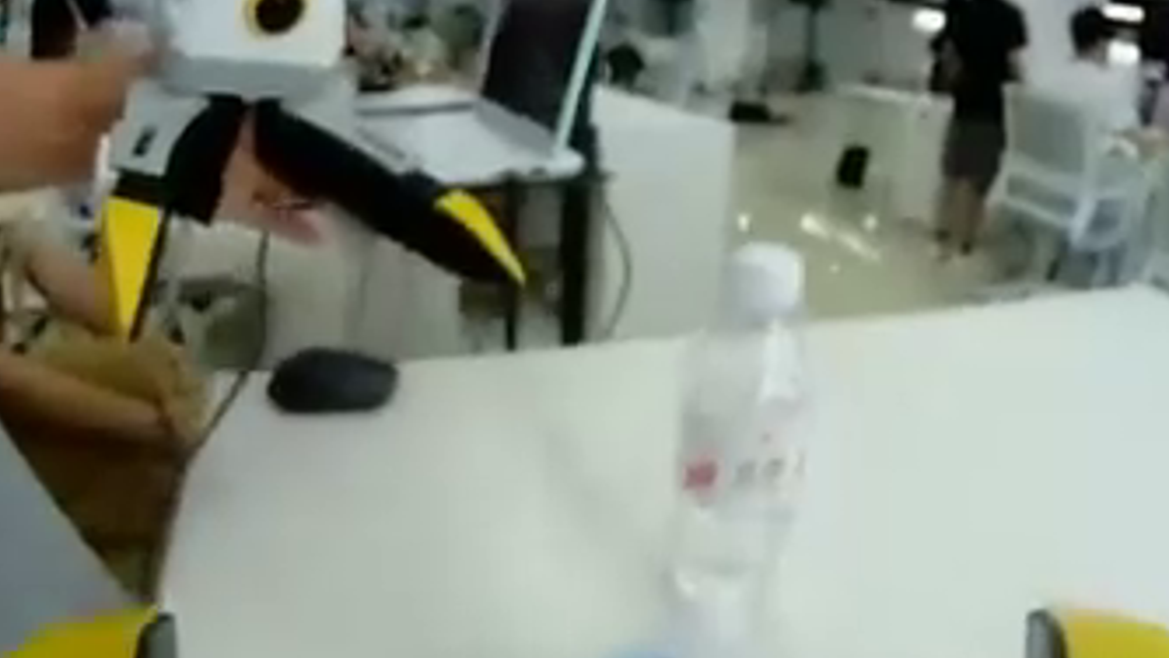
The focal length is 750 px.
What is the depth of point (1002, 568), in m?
0.37
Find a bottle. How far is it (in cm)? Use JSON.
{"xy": [743, 421], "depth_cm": 31.2}
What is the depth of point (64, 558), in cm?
26.5
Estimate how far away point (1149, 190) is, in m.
2.46
